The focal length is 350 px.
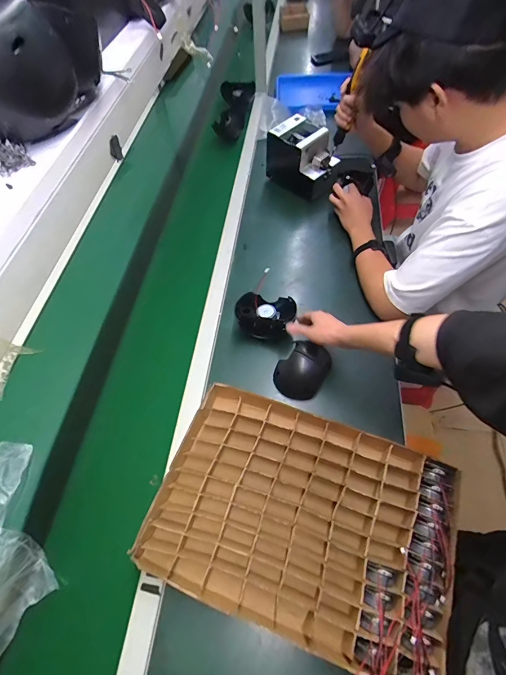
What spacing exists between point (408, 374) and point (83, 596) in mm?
655

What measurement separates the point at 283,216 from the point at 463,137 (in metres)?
0.49

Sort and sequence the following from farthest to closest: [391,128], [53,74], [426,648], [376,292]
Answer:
1. [391,128]
2. [376,292]
3. [426,648]
4. [53,74]

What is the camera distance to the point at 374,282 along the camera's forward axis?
78.8cm

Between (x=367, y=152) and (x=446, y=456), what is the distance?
913 mm

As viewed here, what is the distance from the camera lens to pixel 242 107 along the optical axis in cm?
127.5

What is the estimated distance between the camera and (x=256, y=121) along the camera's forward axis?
4.129 ft

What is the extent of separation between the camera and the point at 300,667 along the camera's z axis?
522 mm

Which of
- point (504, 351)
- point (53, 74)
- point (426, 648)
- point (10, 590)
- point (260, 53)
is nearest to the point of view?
point (53, 74)

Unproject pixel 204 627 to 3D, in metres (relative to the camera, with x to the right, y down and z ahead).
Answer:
(-0.074, 0.448, 0.532)

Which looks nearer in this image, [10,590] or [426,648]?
[426,648]

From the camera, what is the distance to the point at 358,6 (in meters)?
1.62

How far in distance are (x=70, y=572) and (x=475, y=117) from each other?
106.7 centimetres

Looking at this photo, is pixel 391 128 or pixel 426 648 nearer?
pixel 426 648

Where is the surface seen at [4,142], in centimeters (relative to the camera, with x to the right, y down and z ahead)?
(-20.7, -16.2, 28.8)

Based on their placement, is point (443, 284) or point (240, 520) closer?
point (240, 520)

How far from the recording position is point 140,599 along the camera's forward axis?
1.781 ft

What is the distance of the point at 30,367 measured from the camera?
833mm

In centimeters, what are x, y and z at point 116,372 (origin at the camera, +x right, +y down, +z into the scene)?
(-33.4, 8.6, 84.4)

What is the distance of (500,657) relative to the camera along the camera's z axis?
317 mm

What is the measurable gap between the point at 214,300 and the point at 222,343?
13.0cm

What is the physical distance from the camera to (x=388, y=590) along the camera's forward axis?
1.644 ft

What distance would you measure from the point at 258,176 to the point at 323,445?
864 mm
